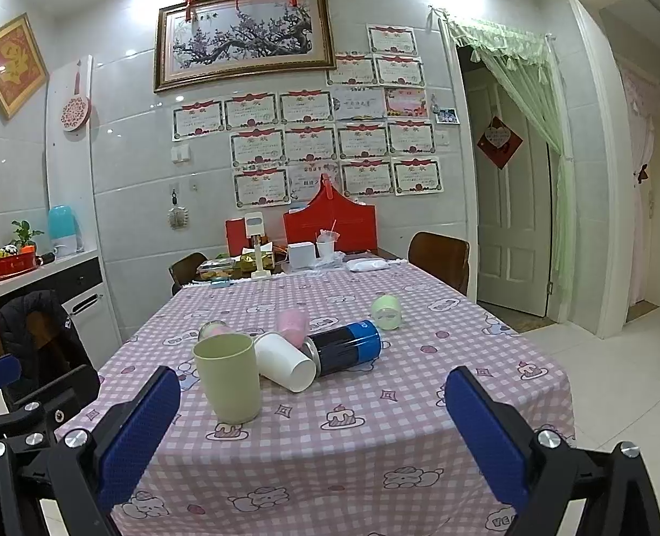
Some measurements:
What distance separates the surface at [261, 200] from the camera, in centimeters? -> 164.2 cm
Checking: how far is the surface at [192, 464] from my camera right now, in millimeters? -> 320 mm
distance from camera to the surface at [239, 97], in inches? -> 59.7 in
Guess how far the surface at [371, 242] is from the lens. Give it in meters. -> 1.544 m
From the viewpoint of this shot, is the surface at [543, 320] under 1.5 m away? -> nope
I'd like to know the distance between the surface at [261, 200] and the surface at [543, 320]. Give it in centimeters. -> 222.5 cm
